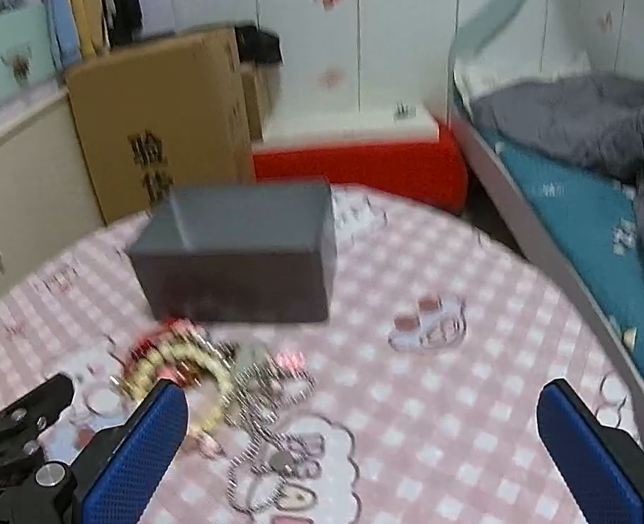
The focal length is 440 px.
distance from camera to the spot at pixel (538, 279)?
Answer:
The depth is 0.33 meters.
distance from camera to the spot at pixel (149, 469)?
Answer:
The depth is 0.09 meters.
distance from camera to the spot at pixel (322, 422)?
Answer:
The depth is 0.25 meters.
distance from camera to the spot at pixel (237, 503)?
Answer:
The depth is 0.21 meters.
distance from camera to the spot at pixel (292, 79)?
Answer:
The depth is 1.67 meters.
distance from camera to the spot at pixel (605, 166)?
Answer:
The depth is 1.00 meters.
